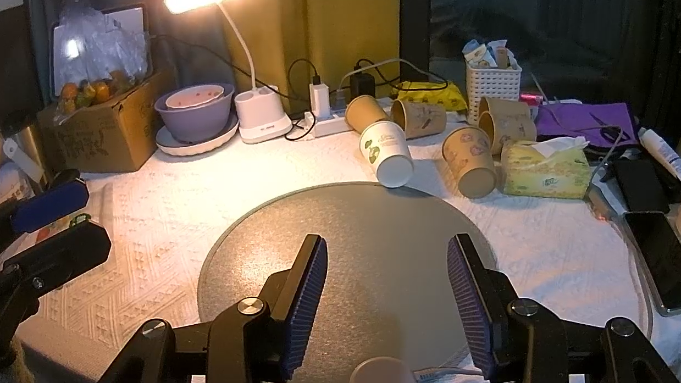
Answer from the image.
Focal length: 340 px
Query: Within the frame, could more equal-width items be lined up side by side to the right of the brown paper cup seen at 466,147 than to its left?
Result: No
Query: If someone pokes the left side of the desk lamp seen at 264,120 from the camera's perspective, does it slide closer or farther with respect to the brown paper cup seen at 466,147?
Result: Closer
